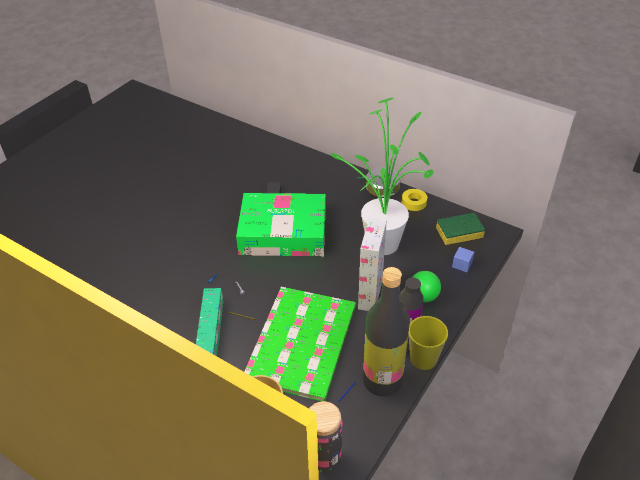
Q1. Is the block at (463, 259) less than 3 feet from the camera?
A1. No

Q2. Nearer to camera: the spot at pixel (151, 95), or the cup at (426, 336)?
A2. cup at (426, 336)

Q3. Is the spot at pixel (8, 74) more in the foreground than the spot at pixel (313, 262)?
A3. No

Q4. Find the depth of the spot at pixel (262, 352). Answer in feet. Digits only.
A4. 4

